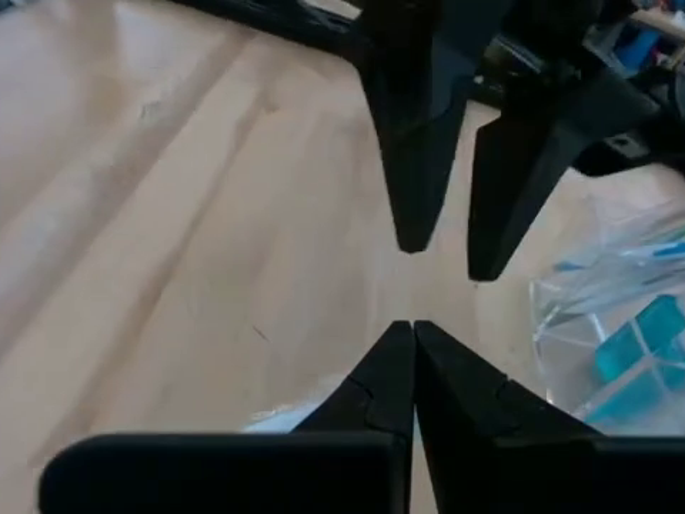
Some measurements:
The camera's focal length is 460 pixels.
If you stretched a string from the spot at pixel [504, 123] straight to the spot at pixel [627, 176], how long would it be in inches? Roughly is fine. Roughly 17 inches in a straight line.
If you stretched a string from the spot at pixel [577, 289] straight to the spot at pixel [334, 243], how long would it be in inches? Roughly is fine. Roughly 6 inches in a straight line.
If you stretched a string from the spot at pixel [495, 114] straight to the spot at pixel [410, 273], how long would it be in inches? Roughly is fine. Roughly 12 inches in a straight line.
